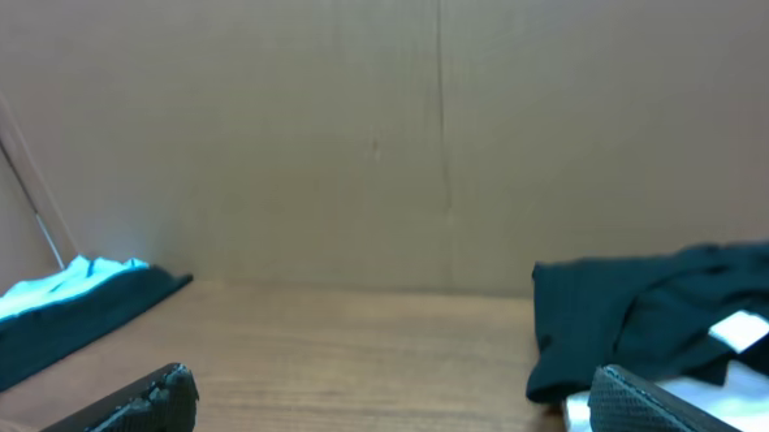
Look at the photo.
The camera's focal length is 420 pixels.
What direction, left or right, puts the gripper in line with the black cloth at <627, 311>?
right
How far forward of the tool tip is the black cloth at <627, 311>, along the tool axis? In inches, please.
9.5 in
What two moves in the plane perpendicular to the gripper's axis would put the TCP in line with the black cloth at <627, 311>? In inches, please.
right: 8.2 in, then down: 5.8 in
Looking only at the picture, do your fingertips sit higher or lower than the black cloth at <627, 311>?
lower
